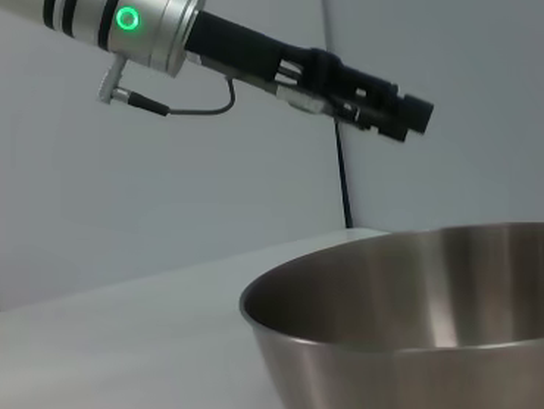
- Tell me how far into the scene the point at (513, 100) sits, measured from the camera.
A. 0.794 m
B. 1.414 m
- A
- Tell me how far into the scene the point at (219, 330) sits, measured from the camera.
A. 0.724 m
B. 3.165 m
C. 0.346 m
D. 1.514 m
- A
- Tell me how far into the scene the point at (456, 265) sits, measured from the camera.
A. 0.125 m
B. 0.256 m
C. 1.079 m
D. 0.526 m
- D
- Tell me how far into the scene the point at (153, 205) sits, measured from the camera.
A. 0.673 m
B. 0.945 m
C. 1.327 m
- B
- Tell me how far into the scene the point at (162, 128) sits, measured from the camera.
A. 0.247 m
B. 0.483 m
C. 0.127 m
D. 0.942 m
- D
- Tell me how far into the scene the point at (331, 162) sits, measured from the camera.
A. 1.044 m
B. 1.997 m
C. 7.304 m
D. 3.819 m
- A
